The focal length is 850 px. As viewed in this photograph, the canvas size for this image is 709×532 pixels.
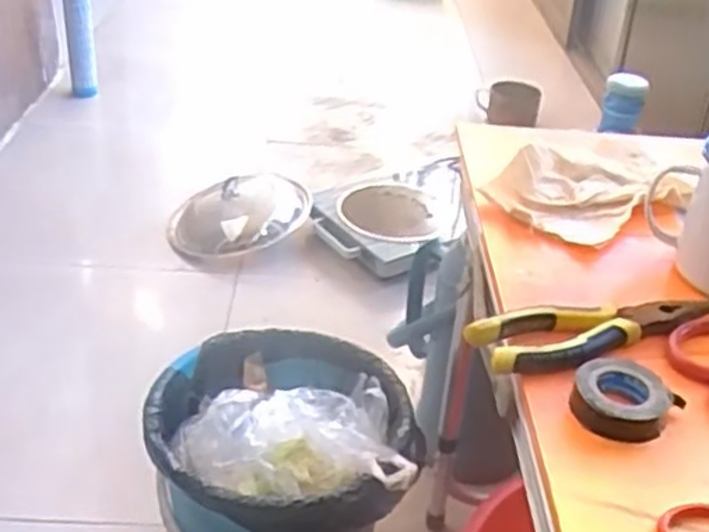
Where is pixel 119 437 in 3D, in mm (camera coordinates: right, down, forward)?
(-333, 243, 1211)

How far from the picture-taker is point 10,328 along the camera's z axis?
1.382 metres

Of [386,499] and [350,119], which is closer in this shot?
[386,499]

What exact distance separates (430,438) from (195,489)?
1.021 feet

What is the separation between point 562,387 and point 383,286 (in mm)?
1016

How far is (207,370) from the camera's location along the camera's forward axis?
1.010 meters

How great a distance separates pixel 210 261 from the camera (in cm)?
157.9

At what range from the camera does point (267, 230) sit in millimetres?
1592

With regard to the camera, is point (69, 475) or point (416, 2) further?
point (416, 2)

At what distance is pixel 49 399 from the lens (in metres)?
1.279

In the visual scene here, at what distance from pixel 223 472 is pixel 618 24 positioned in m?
1.717

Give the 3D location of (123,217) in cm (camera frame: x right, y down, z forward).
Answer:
(-52.1, -10.9, 193.2)

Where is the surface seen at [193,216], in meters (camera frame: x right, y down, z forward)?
(-0.320, -0.099, 1.704)

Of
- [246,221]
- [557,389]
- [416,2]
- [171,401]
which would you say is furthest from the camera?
[416,2]

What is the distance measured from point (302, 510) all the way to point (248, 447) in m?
0.089

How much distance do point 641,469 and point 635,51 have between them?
1910 millimetres

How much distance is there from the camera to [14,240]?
187.2 cm

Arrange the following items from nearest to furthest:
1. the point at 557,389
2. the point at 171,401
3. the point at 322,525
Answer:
the point at 557,389
the point at 322,525
the point at 171,401

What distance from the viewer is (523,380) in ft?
1.698

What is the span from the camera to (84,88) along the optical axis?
2.188 metres

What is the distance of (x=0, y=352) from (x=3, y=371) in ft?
0.130

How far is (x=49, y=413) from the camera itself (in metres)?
1.262

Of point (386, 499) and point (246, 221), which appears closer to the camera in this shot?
point (386, 499)
